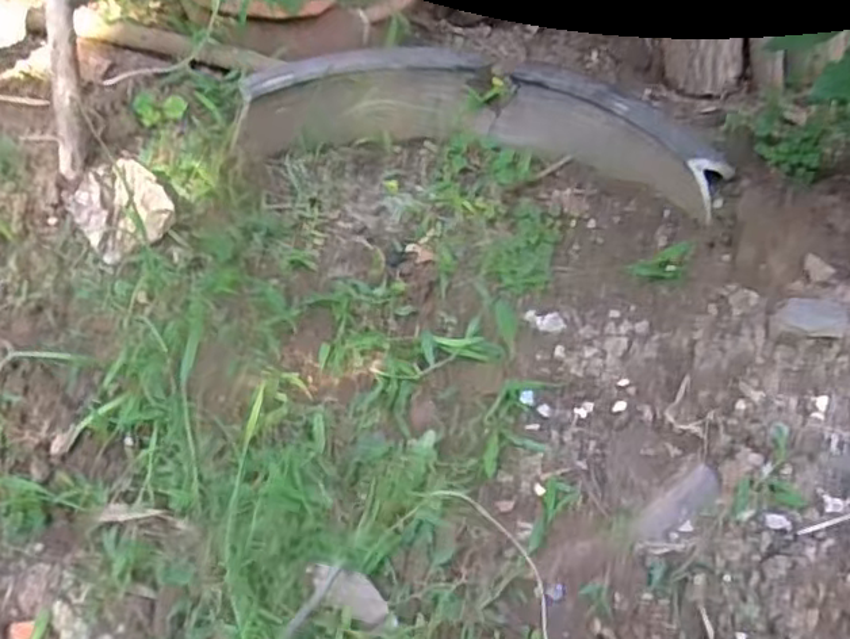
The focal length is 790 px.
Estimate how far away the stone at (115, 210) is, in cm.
88.2
